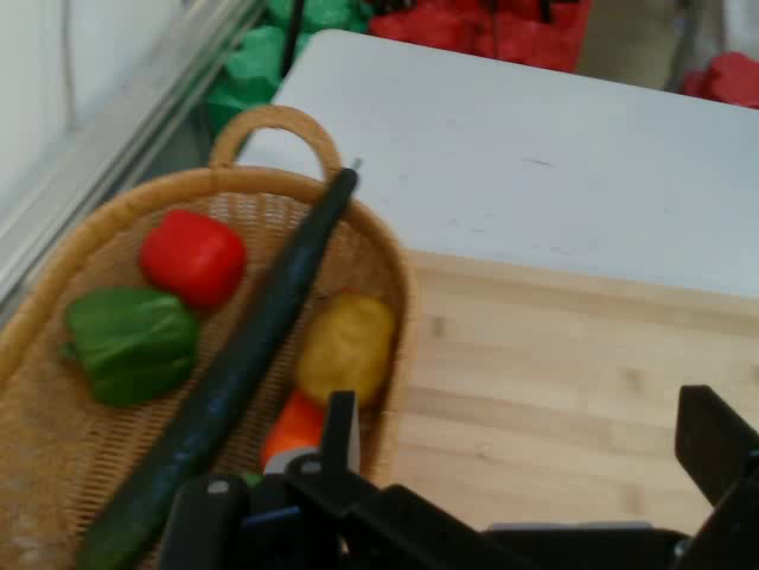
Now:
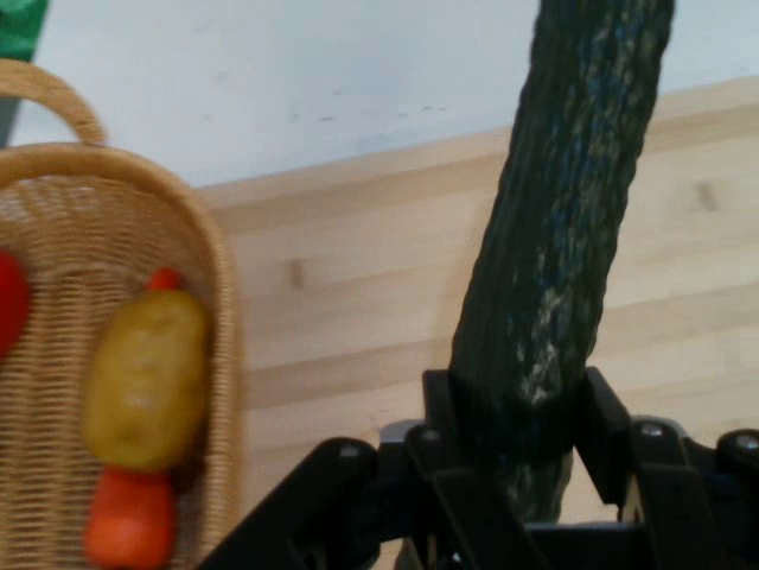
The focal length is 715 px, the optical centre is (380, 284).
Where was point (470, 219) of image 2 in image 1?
[576, 331]
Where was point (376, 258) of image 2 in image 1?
[499, 336]
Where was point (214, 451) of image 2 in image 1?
[390, 409]
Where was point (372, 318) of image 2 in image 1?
[487, 377]
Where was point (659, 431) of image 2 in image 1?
on the gripper
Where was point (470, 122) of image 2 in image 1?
[587, 267]
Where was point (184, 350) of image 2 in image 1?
[380, 337]
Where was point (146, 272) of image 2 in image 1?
[330, 288]
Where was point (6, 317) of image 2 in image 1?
[230, 283]
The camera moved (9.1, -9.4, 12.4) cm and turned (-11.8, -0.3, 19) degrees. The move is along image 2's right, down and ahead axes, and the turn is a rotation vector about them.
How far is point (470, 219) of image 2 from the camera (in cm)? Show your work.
Match in image 1: (576, 331)
Lens distortion: small
Without the rotation = (576, 331) rotated by (11.8, 0.3, -19) degrees = (564, 117)
Parallax in y = 117 − 219 = -102 px
Pixels from centre = 117 − 284 = -167 px
Depth = (focal length × move down − pixels from centre × move ahead) / parallax = (715 × (-9.4) − (-167) × 12.4) / (-102) = (-6721 − (-2070.8)) / (-102) = -4650.2 / (-102) = 45.6 cm
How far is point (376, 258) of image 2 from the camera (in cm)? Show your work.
Match in image 1: (499, 336)
Lens distortion: small
Without the rotation = (499, 336) rotated by (11.8, 0.3, -19) degrees = (490, 148)
Parallax in x = 490 − 376 = 114 px
Pixels from centre = 490 − 380 = 110 px
Depth = (focal length × move right − pixels from centre × move ahead) / parallax = (715 × 9.1 − 110 × 12.4) / 114 = (6506.5 − 1364) / 114 = 5142.5 / 114 = 45.1 cm
